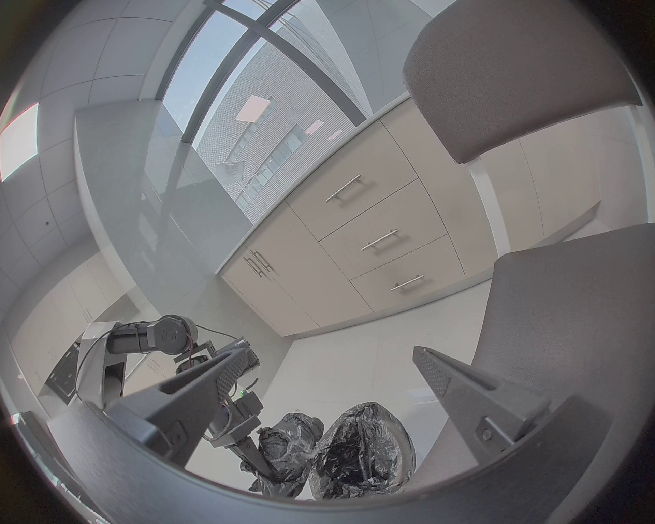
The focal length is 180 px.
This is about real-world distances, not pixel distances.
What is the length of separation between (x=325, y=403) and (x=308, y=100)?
1585 mm

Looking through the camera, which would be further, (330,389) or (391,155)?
(330,389)

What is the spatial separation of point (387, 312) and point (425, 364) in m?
0.897

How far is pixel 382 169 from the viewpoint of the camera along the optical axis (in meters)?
0.509

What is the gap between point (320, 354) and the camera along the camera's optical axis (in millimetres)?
1012

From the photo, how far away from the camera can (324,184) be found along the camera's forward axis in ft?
1.950

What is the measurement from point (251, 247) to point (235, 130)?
953 mm

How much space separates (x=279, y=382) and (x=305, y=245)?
3.022 feet

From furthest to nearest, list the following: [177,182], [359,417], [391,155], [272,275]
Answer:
[177,182] → [272,275] → [391,155] → [359,417]

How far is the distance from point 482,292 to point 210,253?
1.585 metres

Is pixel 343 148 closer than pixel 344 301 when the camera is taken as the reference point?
Yes

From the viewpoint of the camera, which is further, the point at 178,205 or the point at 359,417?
the point at 178,205

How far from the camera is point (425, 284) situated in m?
0.676

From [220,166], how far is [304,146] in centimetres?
82.6

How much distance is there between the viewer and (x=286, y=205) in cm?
68.6

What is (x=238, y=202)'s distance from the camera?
139.4 cm

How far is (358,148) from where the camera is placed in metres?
0.496

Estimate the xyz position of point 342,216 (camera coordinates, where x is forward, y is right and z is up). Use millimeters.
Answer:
(639, 59, 171)

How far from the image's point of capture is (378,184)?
0.539m

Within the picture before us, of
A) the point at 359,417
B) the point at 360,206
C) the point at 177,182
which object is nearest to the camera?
the point at 359,417

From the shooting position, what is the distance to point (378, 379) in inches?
25.12

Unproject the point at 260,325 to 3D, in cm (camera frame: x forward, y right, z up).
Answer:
(118.7, -48.1, -45.3)

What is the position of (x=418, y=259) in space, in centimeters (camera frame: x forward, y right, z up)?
(63.0, 35.3, 1.3)
